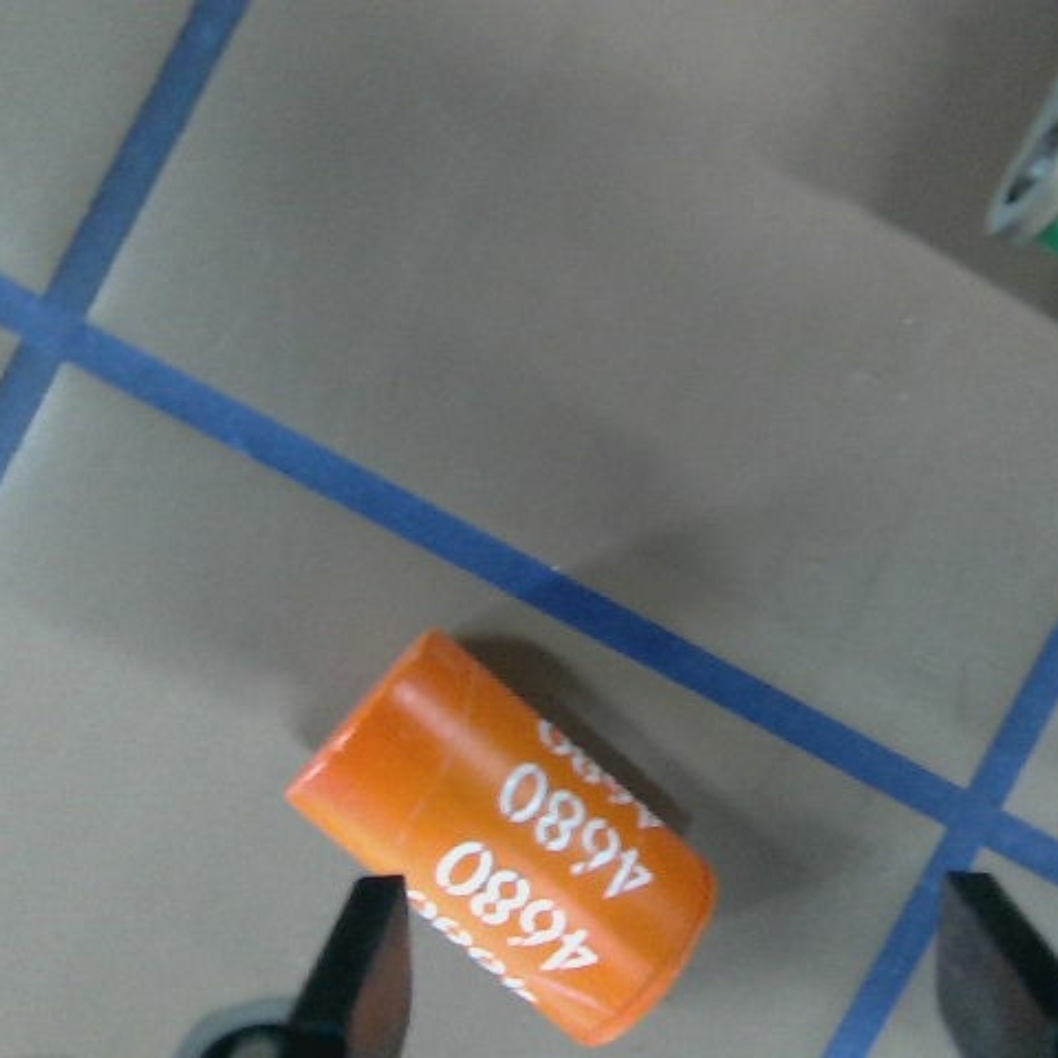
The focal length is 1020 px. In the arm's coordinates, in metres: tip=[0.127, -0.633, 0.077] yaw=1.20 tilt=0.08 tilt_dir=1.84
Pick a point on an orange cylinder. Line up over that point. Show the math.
Orange cylinder: pixel (534, 860)
Where the gripper would land: (644, 791)
Offset right in the image ≈ -0.023 m
Offset up in the image ≈ -0.007 m
Image right, in the arm's axes = (cos(yaw), sin(yaw)) = (cos(1.20), sin(1.20)) = (0.362, 0.932)
Image up, in the arm's axes = (-sin(yaw), cos(yaw)) = (-0.932, 0.362)
Move = offset right * image right + offset up * image up = -0.023 * (0.362, 0.932) + (-0.007) * (-0.932, 0.362) = (-0.002, -0.024) m
Target = tip + move = (0.127, -0.633) + (-0.002, -0.024) = (0.125, -0.657) m
Length of the move = sqrt((-0.002)^2 + (-0.024)^2) = 0.024 m
Lined up already (within 0.02 m)? 0.024 >= 0.02, so no
